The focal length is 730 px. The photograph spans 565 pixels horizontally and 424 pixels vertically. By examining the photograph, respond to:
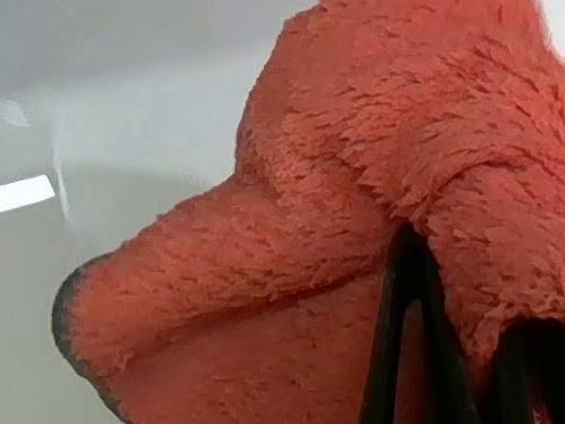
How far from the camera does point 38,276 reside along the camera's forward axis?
0.301 metres

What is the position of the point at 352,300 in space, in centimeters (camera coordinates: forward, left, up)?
(12.0, -1.2, -1.5)

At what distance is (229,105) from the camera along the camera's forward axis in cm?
32.1

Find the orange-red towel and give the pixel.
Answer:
(407,154)

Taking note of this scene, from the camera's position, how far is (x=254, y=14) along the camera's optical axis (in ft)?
1.072

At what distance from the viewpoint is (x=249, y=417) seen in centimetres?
12.5

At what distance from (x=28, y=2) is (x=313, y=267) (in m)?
0.231

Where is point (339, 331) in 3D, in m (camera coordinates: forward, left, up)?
(0.119, -0.010, -0.020)

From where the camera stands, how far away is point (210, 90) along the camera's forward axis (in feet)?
1.050

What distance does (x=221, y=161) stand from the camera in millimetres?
317

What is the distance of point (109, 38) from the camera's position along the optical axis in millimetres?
314

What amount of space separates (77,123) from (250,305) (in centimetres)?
20.0

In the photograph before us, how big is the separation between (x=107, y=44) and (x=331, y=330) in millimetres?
225

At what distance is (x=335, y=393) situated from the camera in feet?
0.383

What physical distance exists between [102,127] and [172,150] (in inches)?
1.08
